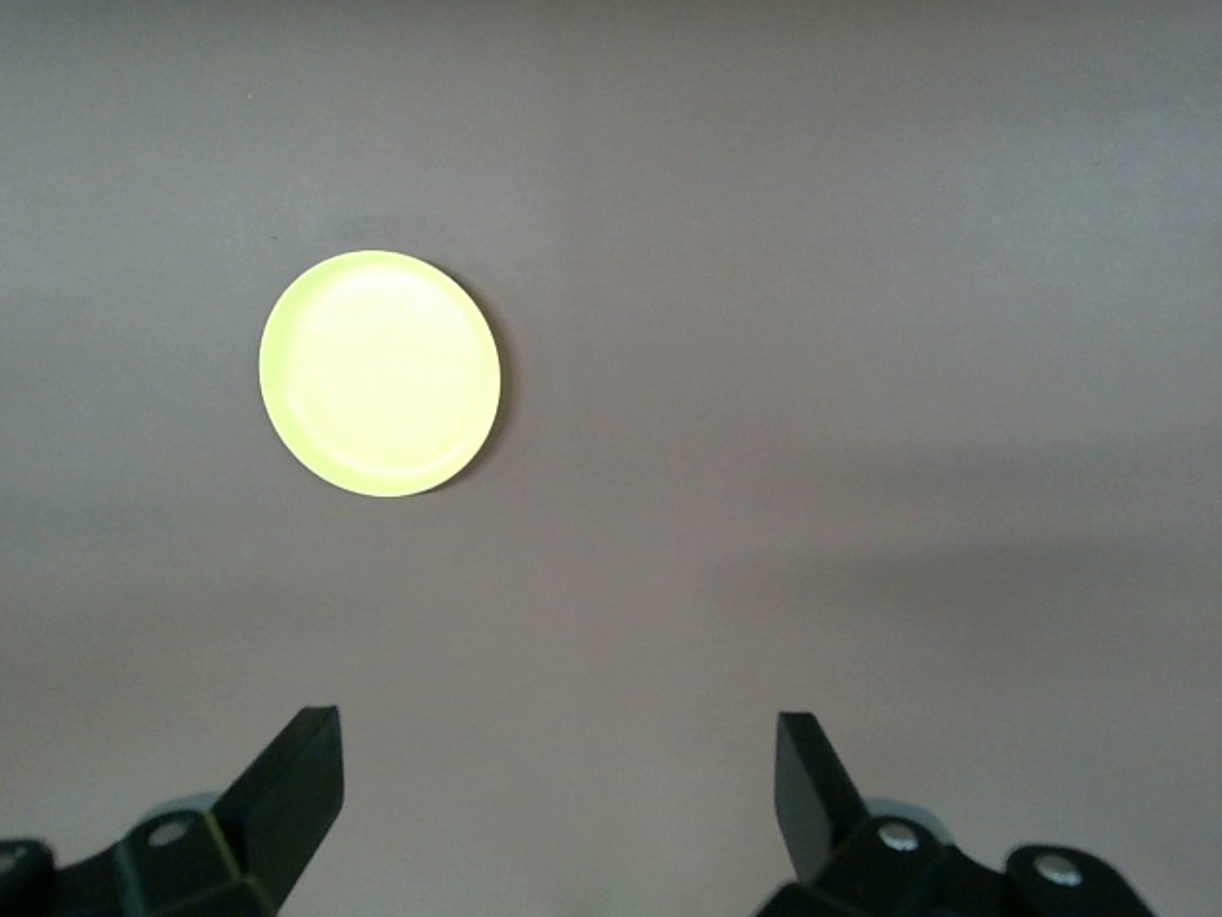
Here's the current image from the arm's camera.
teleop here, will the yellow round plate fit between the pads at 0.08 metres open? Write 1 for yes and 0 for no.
0
